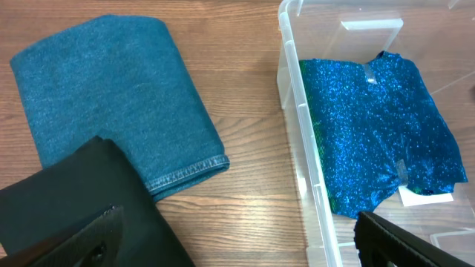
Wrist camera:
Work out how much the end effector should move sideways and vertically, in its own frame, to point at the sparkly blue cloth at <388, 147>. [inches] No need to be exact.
right 8 in, down 4 in

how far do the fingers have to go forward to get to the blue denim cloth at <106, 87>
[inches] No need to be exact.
10 in

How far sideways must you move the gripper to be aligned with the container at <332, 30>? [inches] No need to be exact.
right 5 in

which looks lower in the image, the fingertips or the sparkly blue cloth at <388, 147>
the fingertips

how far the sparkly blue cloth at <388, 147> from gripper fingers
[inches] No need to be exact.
12 in

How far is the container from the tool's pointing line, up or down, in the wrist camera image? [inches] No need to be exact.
up 2 in

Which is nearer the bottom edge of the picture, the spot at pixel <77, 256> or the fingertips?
the spot at pixel <77, 256>

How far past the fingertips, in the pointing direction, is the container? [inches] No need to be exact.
12 in

